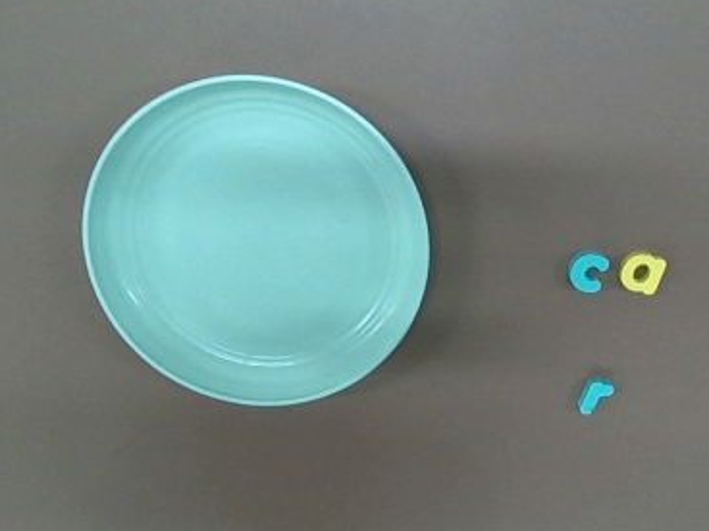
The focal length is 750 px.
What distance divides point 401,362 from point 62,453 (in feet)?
0.785

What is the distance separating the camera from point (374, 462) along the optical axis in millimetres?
501

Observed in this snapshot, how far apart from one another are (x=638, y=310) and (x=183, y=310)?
0.927 feet

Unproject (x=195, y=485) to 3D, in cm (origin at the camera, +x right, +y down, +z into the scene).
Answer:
(-10.9, 15.2, 51.4)

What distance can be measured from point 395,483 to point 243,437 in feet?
0.354

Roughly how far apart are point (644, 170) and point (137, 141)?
290 mm

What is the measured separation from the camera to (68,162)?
1.470ft

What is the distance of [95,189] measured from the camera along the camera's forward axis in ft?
1.399

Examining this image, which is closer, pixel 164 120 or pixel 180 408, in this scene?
pixel 164 120

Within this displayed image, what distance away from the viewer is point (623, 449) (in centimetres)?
48.8

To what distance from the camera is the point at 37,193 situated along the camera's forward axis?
45.5 centimetres

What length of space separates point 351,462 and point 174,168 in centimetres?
22.4

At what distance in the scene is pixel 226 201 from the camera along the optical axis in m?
0.446

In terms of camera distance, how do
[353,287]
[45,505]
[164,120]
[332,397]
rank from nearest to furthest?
[164,120] < [353,287] < [332,397] < [45,505]

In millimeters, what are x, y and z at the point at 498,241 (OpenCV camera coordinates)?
(87, -14, 448)

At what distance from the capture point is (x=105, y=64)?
16.91 inches

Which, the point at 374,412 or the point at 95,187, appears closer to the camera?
the point at 95,187

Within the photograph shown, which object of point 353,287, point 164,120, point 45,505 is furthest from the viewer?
point 45,505

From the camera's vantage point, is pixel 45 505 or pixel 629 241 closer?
pixel 629 241

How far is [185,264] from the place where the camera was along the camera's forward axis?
0.459 metres

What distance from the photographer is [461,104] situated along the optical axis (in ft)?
1.392

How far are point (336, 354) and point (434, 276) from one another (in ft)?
0.255

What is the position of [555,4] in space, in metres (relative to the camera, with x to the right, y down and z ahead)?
(0.110, -0.141, 0.404)
